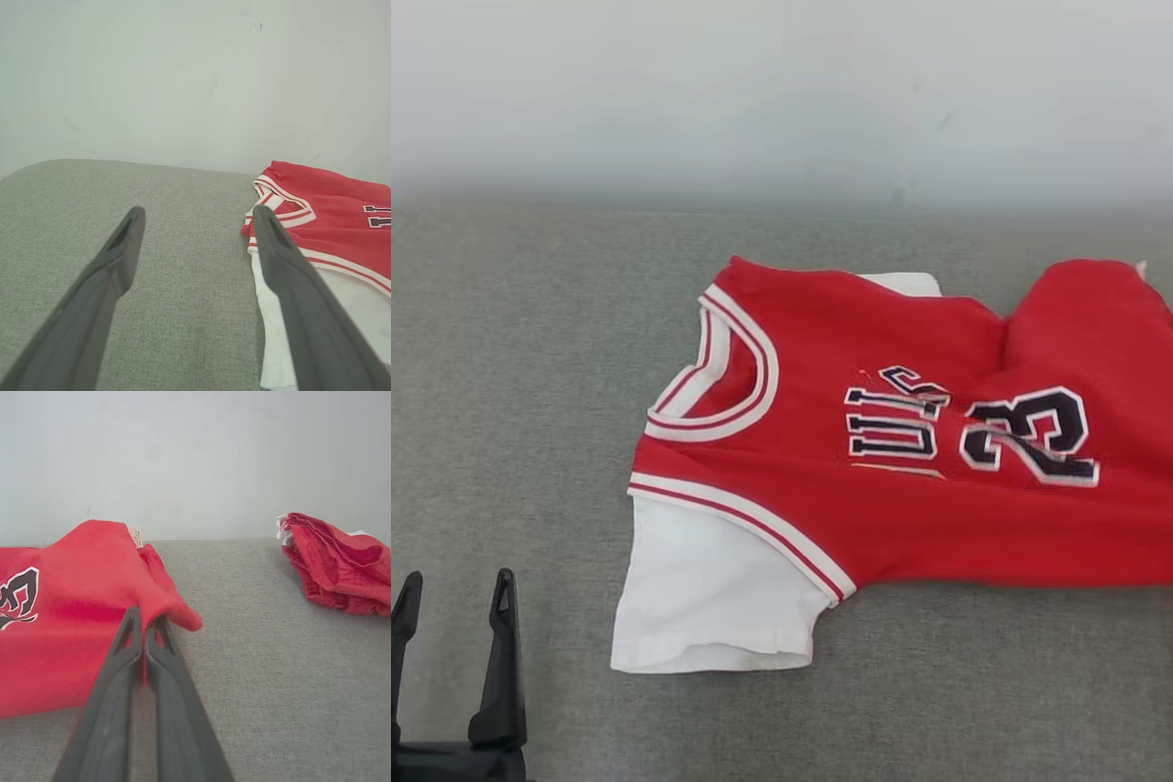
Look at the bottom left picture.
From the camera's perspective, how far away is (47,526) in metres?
0.524

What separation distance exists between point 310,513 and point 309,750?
488 millimetres

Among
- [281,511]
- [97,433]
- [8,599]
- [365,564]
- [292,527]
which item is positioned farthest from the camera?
[281,511]

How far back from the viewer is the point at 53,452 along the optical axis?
45.7cm

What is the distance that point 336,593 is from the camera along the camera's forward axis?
26.9 cm

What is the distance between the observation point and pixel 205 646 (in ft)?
0.745

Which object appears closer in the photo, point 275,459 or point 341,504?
point 275,459

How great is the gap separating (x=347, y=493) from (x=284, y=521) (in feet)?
0.945

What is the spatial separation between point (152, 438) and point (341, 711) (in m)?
0.472

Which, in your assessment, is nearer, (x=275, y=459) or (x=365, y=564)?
(x=365, y=564)

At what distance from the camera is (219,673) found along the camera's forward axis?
207 mm

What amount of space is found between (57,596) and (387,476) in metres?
0.605

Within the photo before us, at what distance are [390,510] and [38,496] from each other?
68.6 centimetres

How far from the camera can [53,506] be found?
50.6 cm

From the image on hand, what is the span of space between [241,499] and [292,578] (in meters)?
0.265

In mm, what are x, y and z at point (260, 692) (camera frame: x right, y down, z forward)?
(48, 78, 198)

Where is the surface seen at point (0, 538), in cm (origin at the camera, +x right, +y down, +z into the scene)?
(-42.3, -10.8, 52.6)

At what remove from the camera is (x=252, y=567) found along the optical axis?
1.122 feet

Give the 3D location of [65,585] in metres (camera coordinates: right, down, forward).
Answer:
(-0.097, -0.002, 0.188)

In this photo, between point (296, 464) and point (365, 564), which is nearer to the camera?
point (365, 564)

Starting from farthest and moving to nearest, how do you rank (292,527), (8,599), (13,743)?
(292,527)
(8,599)
(13,743)

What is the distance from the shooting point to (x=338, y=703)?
0.645ft

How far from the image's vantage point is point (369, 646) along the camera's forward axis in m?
0.245
